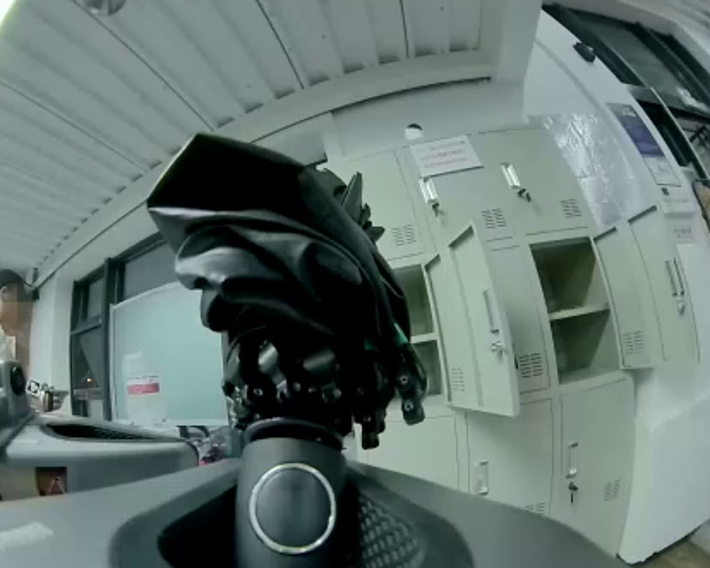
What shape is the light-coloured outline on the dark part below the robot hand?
The light-coloured outline is a circle.
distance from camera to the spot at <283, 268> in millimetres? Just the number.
91
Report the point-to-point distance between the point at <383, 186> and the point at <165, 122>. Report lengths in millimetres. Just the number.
1742
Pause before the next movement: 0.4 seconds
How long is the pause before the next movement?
0.4 seconds
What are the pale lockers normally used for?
They are normally used for storing belongings.
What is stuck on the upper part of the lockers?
A white paper notice is stuck on the upper part of the lockers.
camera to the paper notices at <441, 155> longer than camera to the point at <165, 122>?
No.
